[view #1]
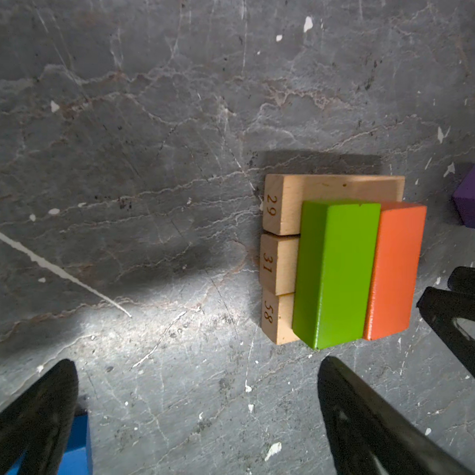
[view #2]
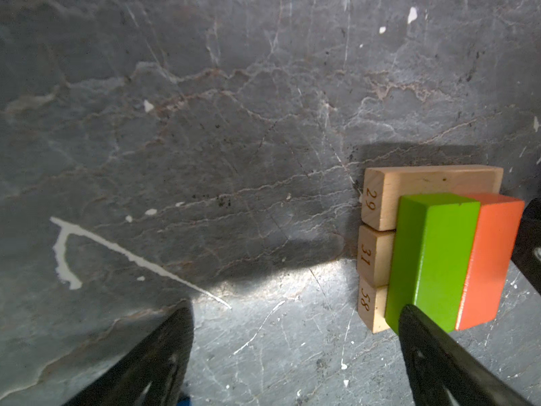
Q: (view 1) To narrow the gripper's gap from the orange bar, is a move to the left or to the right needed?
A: right
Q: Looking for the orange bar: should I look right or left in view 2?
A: right
